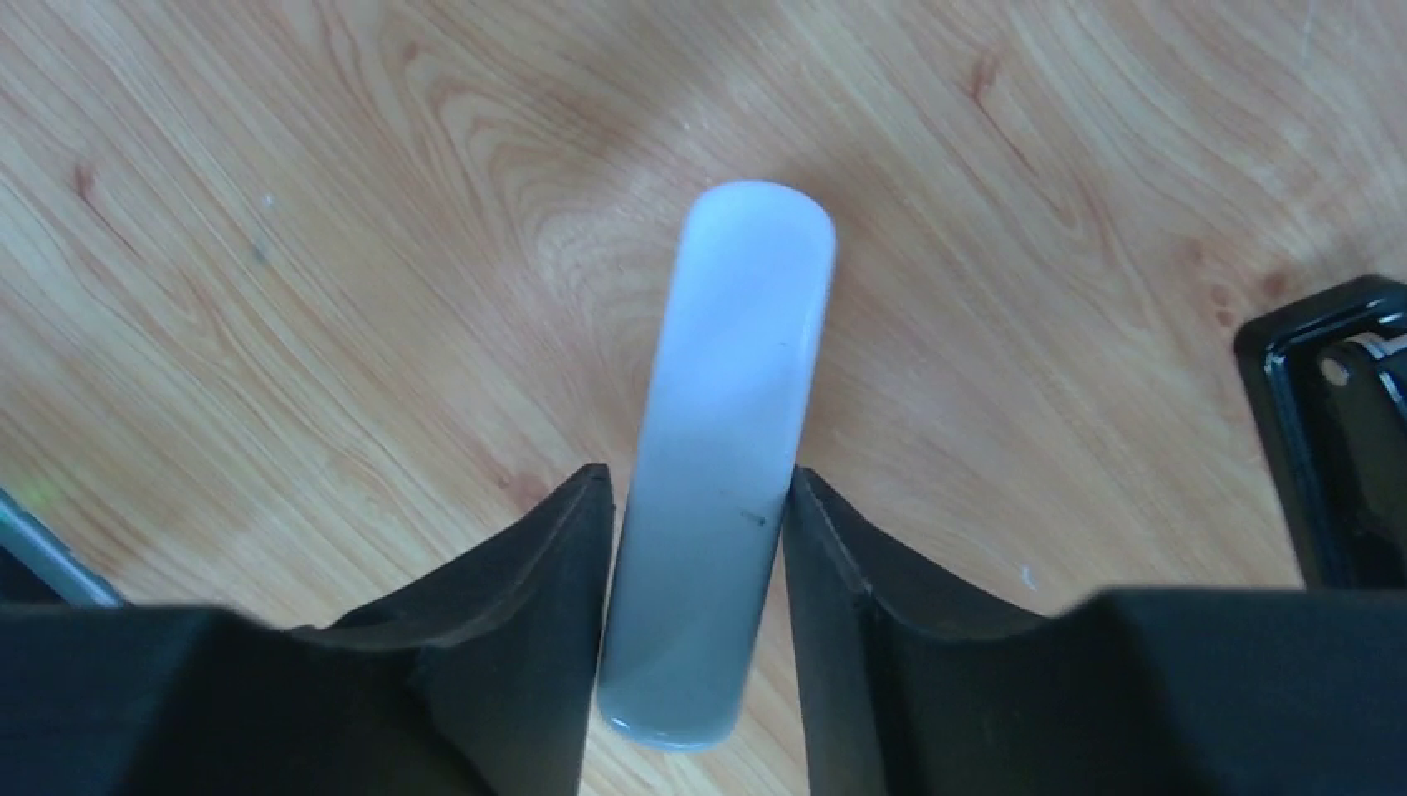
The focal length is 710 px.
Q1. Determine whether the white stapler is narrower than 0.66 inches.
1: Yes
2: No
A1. 2

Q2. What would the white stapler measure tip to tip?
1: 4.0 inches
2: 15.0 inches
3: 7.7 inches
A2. 1

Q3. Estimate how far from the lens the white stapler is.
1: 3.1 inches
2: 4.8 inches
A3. 2

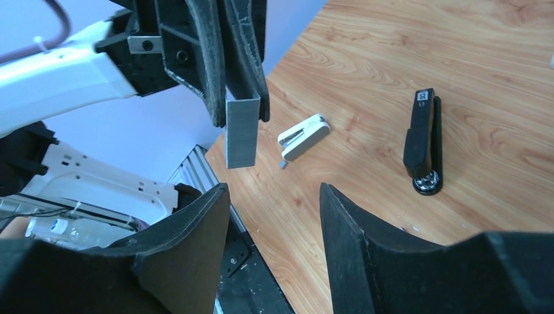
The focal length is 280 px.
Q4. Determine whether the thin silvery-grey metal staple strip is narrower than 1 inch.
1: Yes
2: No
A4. 1

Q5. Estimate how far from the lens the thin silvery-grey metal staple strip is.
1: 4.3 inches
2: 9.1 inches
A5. 1

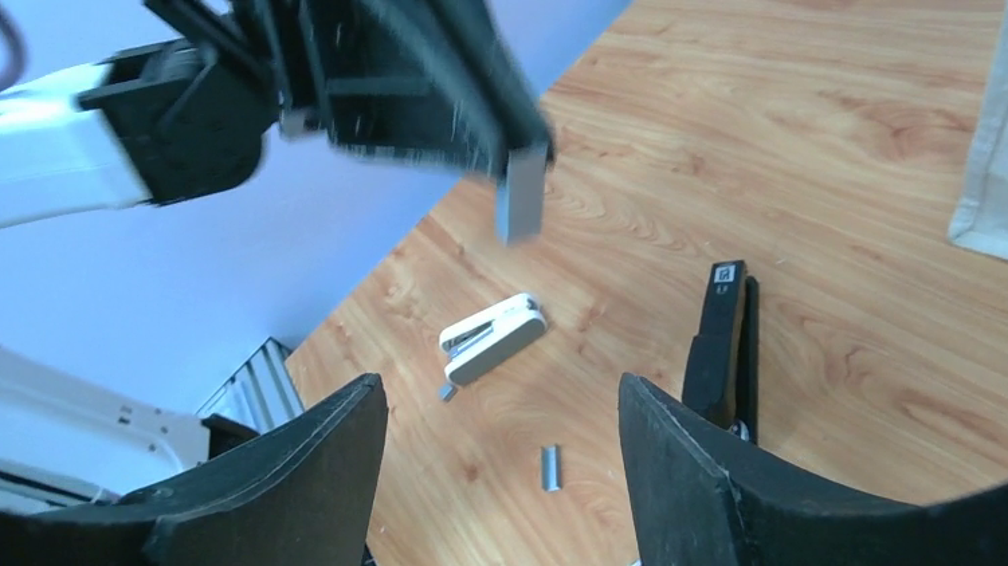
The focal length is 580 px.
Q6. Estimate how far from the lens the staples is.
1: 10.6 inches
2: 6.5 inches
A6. 2

